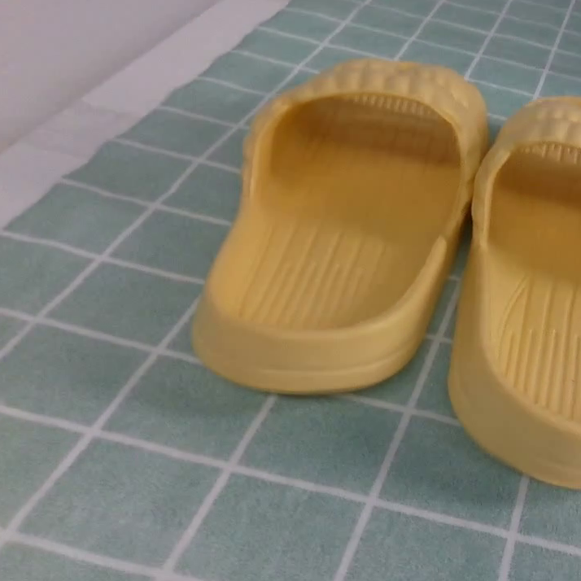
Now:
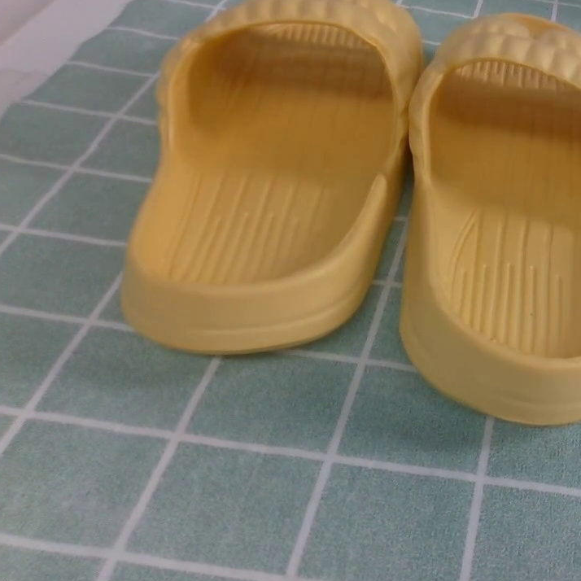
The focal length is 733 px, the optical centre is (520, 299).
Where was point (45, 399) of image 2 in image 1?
[112, 420]
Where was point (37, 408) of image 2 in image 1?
[104, 427]
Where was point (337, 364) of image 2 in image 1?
[385, 411]
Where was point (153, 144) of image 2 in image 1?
[230, 189]
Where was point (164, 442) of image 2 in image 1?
[218, 471]
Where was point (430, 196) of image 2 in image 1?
[486, 260]
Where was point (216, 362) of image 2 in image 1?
[273, 399]
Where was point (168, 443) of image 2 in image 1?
[222, 473]
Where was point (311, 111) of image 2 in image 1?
[378, 171]
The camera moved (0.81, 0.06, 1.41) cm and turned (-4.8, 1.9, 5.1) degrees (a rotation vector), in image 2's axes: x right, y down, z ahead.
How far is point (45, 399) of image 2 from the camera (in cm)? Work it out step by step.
In image 1: (112, 420)
Lens distortion: small
With the camera's turn undone = (112, 420) rotated by (4.8, -1.9, -5.1) degrees = (95, 396)
Parallax in x = 95 - 45 = 50 px
Pixels from centre = 95 - 520 = -425 px
Depth = (focal length * move right - pixels from centre * move ahead) / parallax = (733 * 0.81 - (-425) * 1.41) / 50 = (593.73 - (-599.25)) / 50 = 1192.98 / 50 = 23.9 cm
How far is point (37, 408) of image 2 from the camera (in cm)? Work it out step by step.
In image 1: (104, 427)
Lens distortion: small
With the camera's turn undone = (104, 427) rotated by (4.8, -1.9, -5.1) degrees = (88, 404)
Parallax in x = 88 - 37 = 51 px
Pixels from centre = 88 - 520 = -432 px
Depth = (focal length * move right - pixels from centre * move ahead) / parallax = (733 * 0.81 - (-432) * 1.41) / 51 = (593.73 - (-609.12)) / 51 = 1202.85 / 51 = 23.6 cm
